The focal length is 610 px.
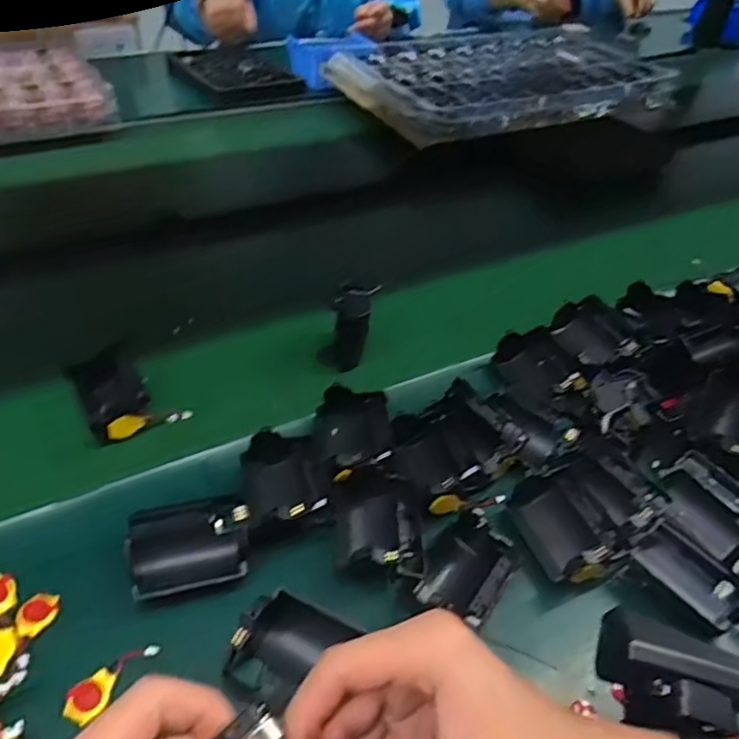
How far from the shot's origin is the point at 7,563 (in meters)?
0.365

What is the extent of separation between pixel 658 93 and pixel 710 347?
2.412 feet

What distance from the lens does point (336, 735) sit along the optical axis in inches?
10.14

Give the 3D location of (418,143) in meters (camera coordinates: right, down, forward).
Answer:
(0.067, -0.307, 0.837)

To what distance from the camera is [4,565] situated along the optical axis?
36.4cm

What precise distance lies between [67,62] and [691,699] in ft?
3.526

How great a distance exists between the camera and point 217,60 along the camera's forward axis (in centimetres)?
102.2

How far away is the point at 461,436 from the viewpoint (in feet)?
1.462

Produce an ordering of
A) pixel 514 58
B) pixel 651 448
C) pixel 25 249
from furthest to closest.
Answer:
pixel 514 58 > pixel 25 249 > pixel 651 448

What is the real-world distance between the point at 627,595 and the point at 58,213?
0.778 metres

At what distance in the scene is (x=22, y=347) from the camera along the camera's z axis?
76.7 cm

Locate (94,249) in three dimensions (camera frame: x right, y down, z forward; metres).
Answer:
(-0.365, -0.160, 0.819)

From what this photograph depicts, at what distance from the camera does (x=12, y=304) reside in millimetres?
761

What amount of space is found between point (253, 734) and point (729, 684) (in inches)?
8.34

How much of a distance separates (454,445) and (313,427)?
0.340 ft

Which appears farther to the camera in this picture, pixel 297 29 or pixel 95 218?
pixel 297 29

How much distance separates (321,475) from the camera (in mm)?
420

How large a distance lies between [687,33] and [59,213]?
1.655 metres

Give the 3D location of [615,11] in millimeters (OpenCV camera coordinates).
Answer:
(637, -925, 1590)

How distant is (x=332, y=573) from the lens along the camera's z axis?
0.388m

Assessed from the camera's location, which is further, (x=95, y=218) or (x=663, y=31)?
(x=663, y=31)

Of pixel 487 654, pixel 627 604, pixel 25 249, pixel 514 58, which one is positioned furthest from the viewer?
pixel 514 58

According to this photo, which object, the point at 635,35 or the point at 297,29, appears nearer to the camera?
the point at 297,29
